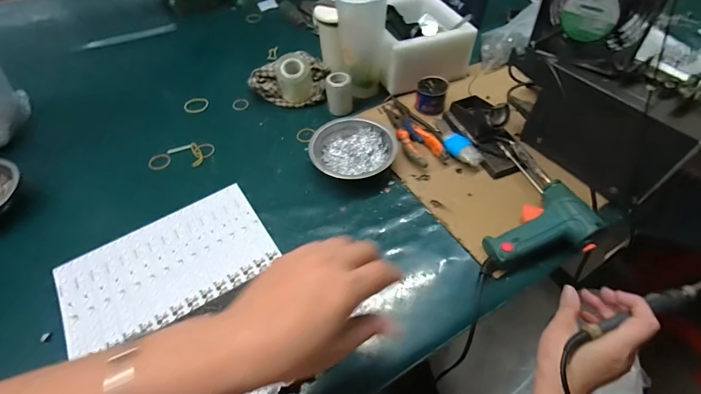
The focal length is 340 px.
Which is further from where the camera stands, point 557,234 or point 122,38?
point 122,38

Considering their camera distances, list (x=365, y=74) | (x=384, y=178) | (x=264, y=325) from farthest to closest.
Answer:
(x=365, y=74) > (x=384, y=178) > (x=264, y=325)

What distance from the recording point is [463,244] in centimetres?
44.0

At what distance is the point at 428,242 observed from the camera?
17.79 inches

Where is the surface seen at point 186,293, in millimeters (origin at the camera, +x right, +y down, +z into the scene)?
(-193, 114, 413)

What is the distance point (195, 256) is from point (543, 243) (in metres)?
0.433

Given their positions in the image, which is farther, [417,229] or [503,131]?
[503,131]

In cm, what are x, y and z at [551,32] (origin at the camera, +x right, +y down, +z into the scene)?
(26.8, -21.8, 44.9)

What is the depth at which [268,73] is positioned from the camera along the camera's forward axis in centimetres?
62.9

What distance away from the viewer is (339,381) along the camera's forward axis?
13.70 inches

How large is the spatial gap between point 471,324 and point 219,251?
1.046 ft

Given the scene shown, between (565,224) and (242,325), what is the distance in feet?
1.259

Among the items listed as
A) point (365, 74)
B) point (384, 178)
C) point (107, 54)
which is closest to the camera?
point (384, 178)

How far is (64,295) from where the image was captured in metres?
0.414

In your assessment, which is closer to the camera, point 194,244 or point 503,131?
point 194,244

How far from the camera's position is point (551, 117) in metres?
0.492

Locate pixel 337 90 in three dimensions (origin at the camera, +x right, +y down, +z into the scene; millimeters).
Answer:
(-21, -180, 579)

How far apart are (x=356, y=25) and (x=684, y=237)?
0.948 metres

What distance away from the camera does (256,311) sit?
21.9cm

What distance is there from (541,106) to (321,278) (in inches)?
17.44

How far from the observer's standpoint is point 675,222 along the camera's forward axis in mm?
856

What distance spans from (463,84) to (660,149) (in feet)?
1.094

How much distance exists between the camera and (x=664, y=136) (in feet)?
1.248
